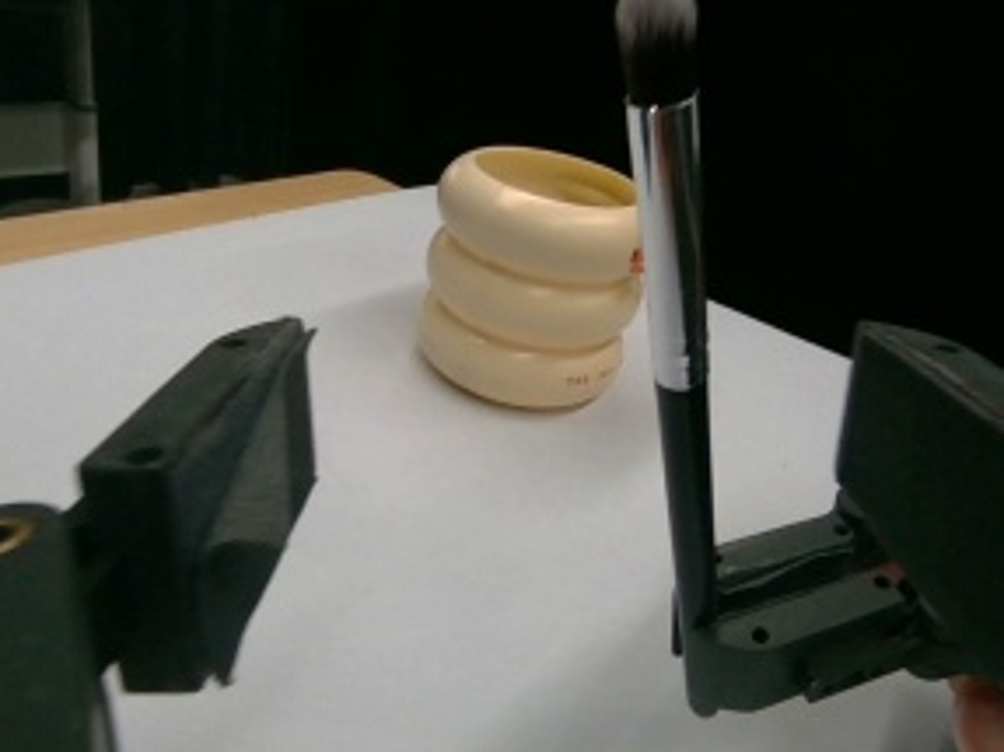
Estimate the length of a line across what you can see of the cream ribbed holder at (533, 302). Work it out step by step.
True size ≈ 12.4 cm
Edges: (518, 403), (548, 153)
Apparent size = √((548 - 518)² + (403 - 153)²) = 252 px
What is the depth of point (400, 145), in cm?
130.9
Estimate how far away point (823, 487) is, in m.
0.347
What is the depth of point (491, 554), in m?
0.268
